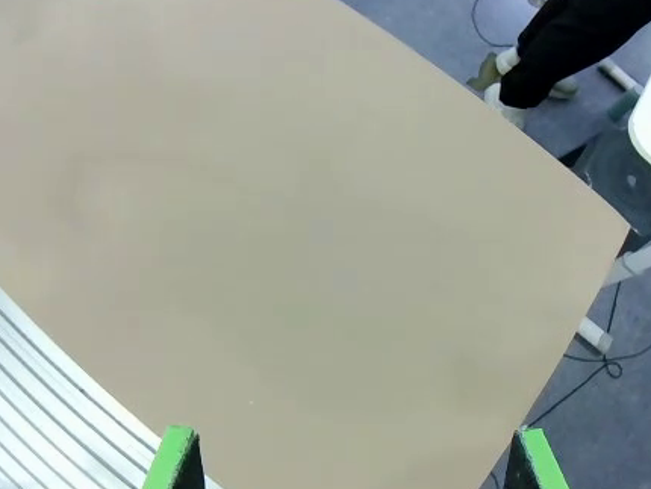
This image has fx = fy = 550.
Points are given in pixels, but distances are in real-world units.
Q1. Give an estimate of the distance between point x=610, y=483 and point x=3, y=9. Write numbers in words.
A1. one hundred ninety-seven centimetres

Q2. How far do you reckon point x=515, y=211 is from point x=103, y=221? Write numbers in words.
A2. fifty-two centimetres

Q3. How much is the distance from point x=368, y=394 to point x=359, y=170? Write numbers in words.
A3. twenty-seven centimetres

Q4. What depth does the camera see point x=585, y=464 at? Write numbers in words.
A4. one hundred forty-eight centimetres

